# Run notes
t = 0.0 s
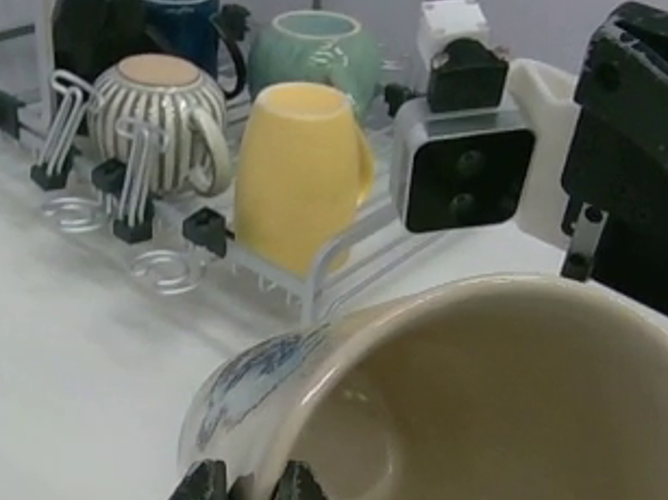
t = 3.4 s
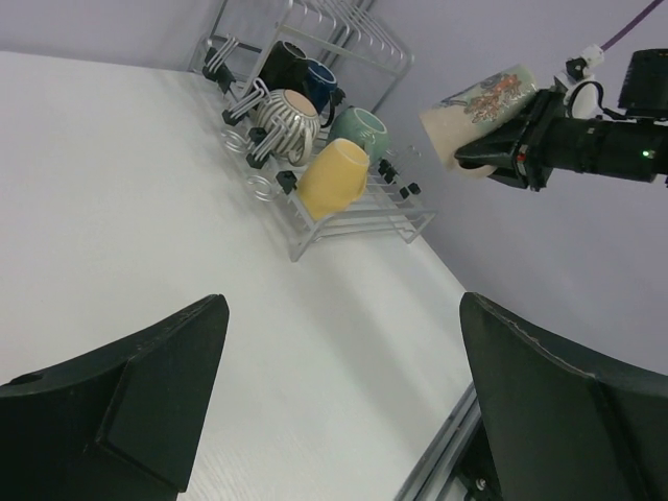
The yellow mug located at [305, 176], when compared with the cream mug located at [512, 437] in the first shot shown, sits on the left.
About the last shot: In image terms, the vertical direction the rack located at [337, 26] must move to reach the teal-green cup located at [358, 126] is down.
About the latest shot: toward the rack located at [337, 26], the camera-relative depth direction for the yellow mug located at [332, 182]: farther
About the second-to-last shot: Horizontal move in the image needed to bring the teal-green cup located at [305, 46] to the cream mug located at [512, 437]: right.
